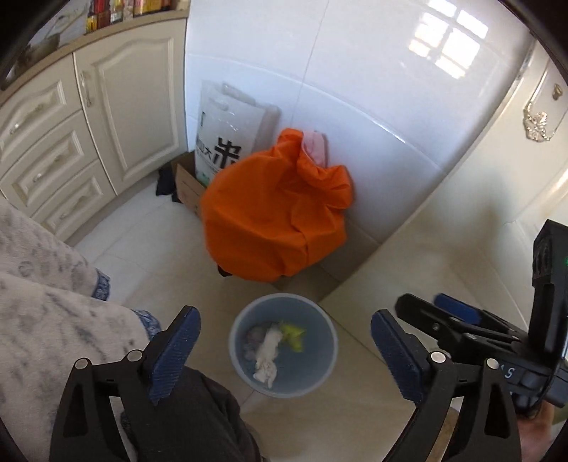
Which of these two is further from the camera: the orange bag seen at (273, 216), the yellow wrapper seen at (293, 334)? Answer in a sentence.
Answer: The farther one is the yellow wrapper.
Can you estimate how wide the orange bag seen at (273, 216) actually is? Tell me briefly.
Answer: Looks like 14.9 inches.
